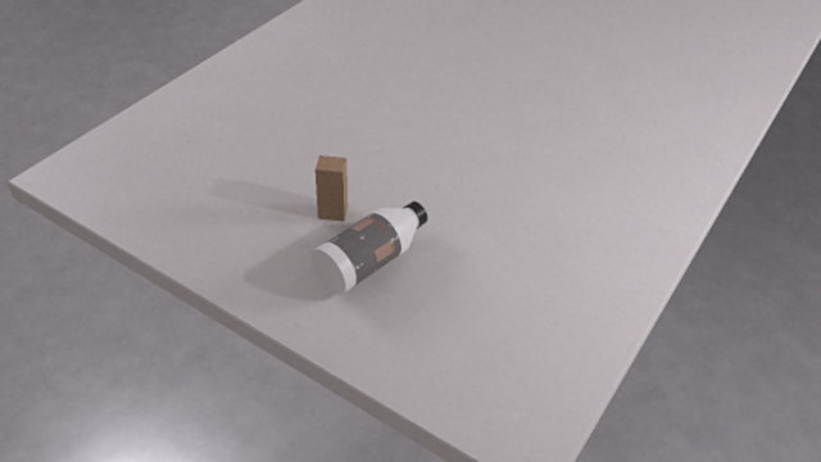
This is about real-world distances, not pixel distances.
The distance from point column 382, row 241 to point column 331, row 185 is 10 centimeters.
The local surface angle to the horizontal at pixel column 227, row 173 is 0°.
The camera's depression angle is 44°.
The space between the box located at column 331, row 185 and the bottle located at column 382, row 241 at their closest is 4 centimeters.
